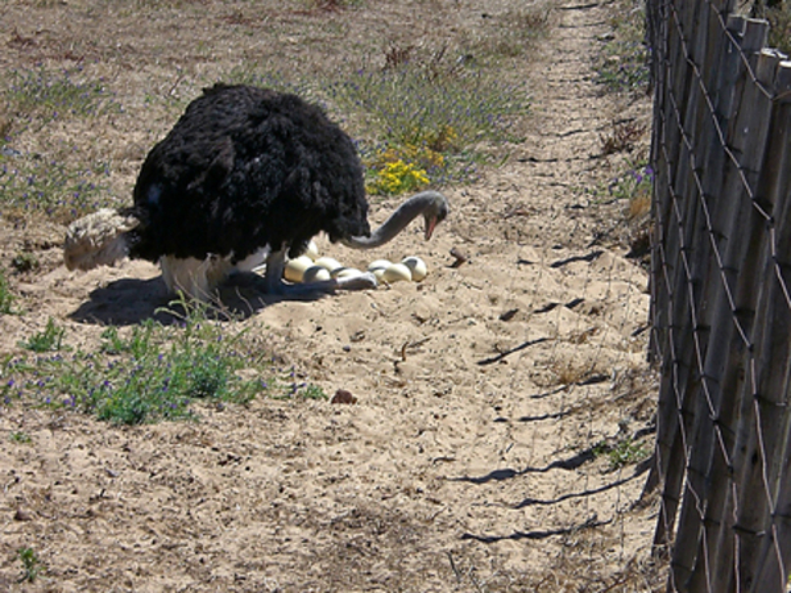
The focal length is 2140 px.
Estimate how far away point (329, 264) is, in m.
15.547
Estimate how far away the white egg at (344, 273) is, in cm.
1497.7
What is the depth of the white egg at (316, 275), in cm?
1509.4
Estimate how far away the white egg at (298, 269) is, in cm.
1539.1
